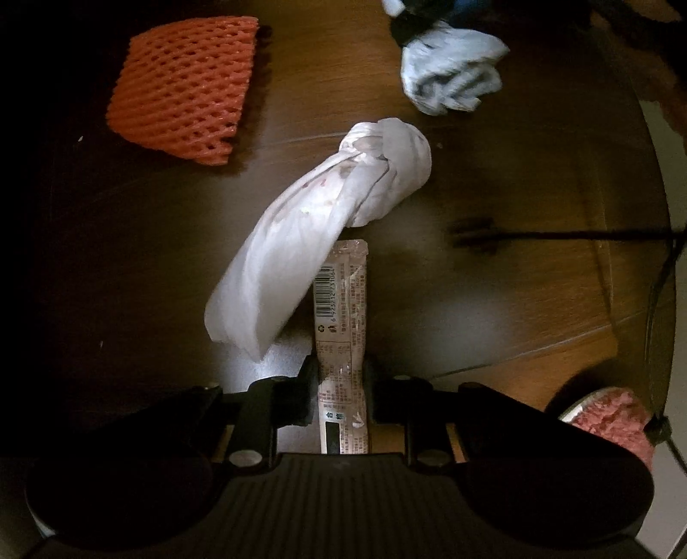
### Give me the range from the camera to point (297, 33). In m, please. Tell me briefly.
The estimated depth of point (297, 33) from the camera is 0.149 m.

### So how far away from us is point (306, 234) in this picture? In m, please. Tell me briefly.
The range from the camera to point (306, 234) is 0.115 m.

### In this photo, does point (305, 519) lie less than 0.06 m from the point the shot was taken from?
Yes.

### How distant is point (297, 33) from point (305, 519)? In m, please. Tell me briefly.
Taking depth into account, point (305, 519) and point (297, 33) are 0.218 m apart.

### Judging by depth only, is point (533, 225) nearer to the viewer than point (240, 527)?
No.

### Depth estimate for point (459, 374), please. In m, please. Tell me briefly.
The distance from the camera to point (459, 374) is 0.165 m.

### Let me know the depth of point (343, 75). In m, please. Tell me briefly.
Point (343, 75) is at a depth of 0.152 m.

